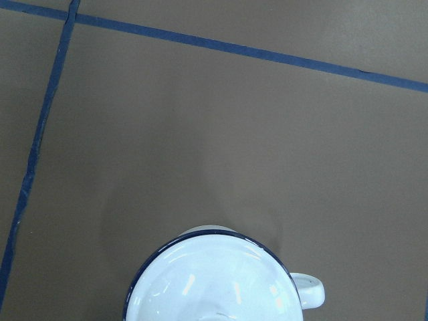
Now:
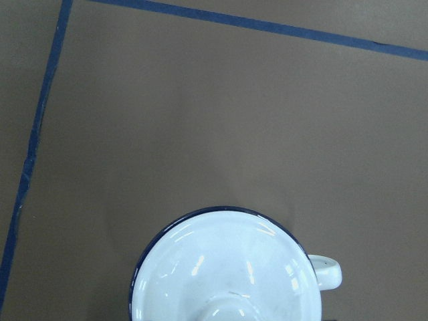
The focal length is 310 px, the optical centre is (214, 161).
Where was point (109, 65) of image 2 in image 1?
[107, 87]
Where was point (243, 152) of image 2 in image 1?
[233, 173]
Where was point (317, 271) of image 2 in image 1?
[302, 290]
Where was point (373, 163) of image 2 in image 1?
[357, 185]
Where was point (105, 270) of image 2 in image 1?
[100, 285]
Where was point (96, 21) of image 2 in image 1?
[96, 45]
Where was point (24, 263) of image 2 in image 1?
[20, 277]
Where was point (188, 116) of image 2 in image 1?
[182, 137]
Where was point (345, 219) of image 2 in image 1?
[330, 238]
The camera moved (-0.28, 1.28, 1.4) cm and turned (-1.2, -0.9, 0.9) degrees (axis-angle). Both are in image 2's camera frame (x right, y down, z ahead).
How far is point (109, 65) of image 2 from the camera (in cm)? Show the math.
In image 1: (107, 87)
Lens distortion: small
With the camera's turn undone = (107, 87) rotated by (1.2, 0.9, -0.9) degrees = (111, 82)
Disparity in y = 82 - 65 = 17 px
Pixels from centre = 82 - 161 = -79 px
Depth = (focal length * move down - pixels from centre * move ahead) / disparity = (310 * 1.28 - (-79) * 1.4) / 17 = (396.8 - (-110.6)) / 17 = 507.4 / 17 = 29.8 cm
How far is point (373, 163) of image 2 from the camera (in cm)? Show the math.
In image 1: (357, 185)
Lens distortion: small
With the camera's turn undone = (357, 185) rotated by (1.2, 0.9, -0.9) degrees = (363, 176)
Disparity in y = 176 - 163 = 13 px
Pixels from centre = 176 - 161 = 15 px
Depth = (focal length * move down - pixels from centre * move ahead) / disparity = (310 * 1.28 - 15 * 1.4) / 13 = (396.8 - 21) / 13 = 375.8 / 13 = 28.9 cm
